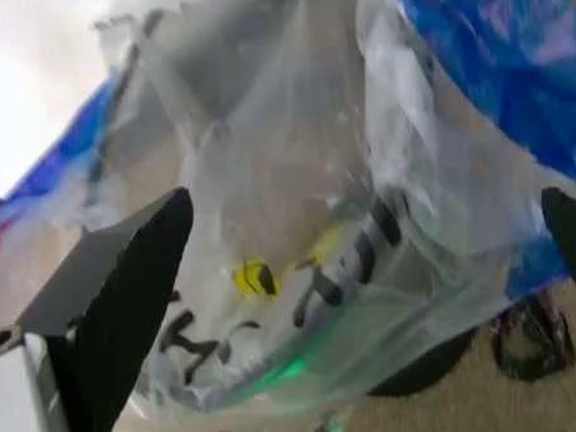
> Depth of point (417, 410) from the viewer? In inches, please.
15.2 in
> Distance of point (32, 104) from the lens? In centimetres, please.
72.2 cm
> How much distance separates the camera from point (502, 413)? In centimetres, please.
34.6 cm
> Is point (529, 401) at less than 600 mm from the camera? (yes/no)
yes
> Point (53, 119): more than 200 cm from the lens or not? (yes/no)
no
